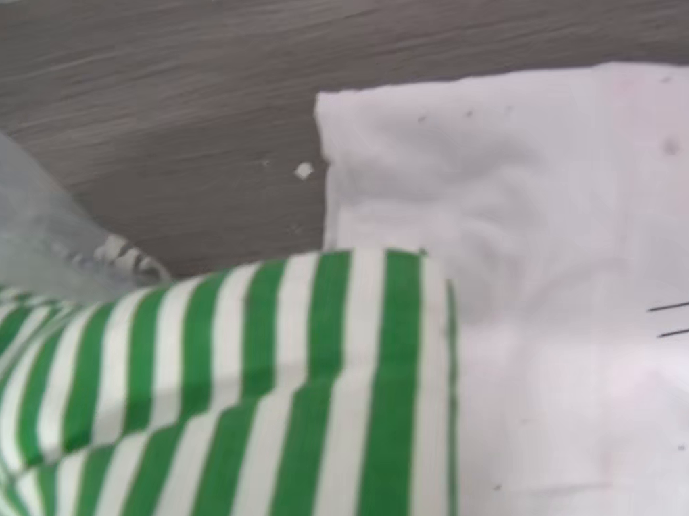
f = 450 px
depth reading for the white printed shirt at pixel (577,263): 15.2 cm
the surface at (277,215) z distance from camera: 22.1 cm
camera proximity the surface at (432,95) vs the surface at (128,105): the surface at (432,95)
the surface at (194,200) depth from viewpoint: 23.8 cm
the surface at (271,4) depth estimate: 24.2 cm
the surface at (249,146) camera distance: 23.2 cm
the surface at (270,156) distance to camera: 22.8 cm
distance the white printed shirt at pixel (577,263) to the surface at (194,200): 17.8 cm
